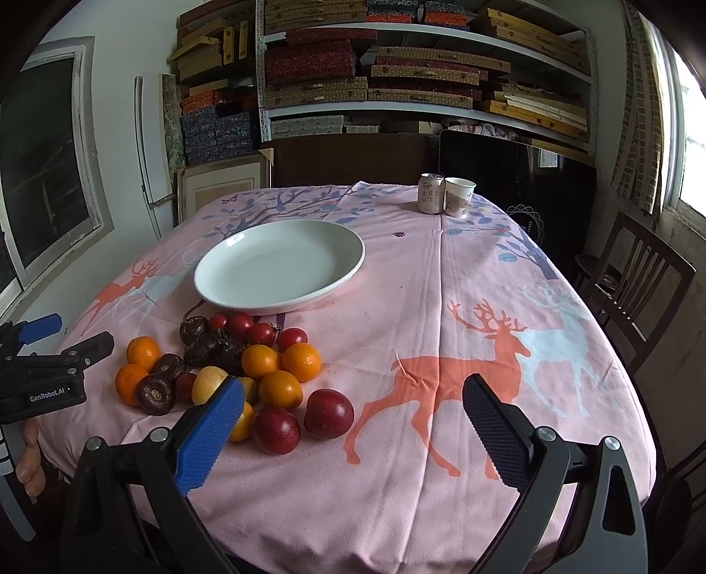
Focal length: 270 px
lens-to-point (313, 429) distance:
19.0 cm
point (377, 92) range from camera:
104.1 cm
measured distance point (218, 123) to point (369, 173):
99.2 cm
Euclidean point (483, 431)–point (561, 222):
157.1 cm
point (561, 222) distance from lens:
112.5 cm
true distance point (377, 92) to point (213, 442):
145.3 cm
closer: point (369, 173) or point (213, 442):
Point (213, 442)
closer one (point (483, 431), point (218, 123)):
Point (483, 431)
